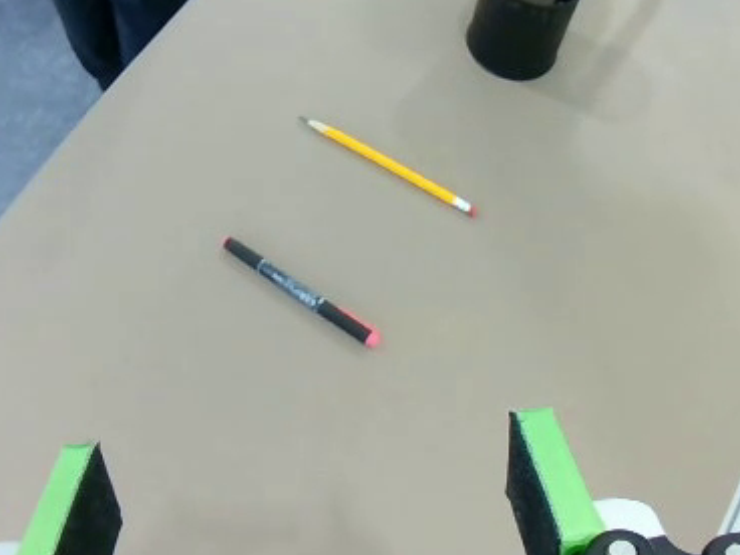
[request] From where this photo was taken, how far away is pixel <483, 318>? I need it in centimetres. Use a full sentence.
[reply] Looking through the camera, pixel <483, 318> is about 53.1 cm away.
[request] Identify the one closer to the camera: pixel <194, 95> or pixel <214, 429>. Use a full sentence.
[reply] Between pixel <194, 95> and pixel <214, 429>, the one more in the foreground is pixel <214, 429>.
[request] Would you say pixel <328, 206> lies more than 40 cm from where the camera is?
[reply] yes
